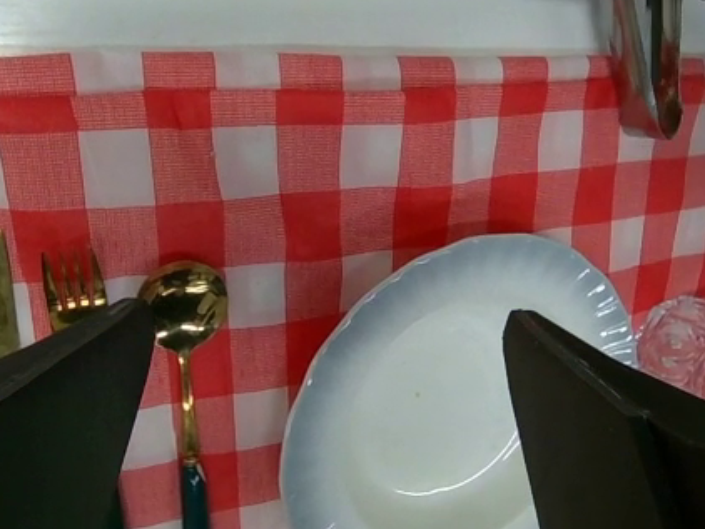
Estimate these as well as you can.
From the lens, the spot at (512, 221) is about 346mm away.
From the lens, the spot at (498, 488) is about 379mm away.
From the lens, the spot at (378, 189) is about 308mm away.
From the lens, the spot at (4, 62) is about 240mm away.
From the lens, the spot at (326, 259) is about 311mm away.
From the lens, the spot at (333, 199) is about 302mm away.
